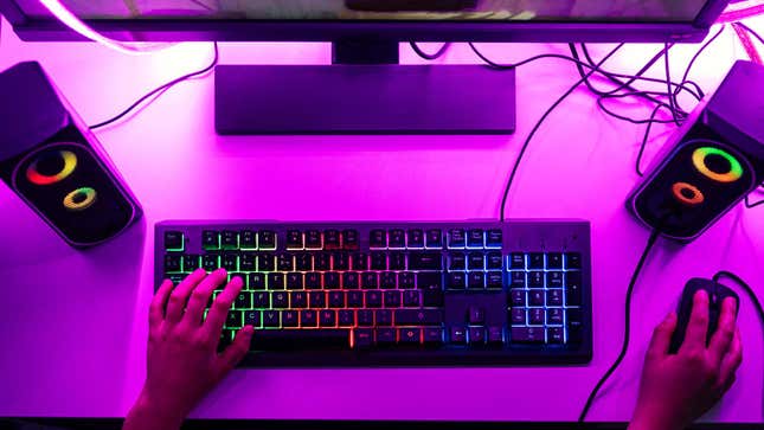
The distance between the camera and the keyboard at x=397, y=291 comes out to 32.0 inches.
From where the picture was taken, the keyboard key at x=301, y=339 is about 32.0 inches away.
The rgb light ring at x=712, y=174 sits 30.0 inches from the camera.
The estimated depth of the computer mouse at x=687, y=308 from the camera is 31.9 inches.
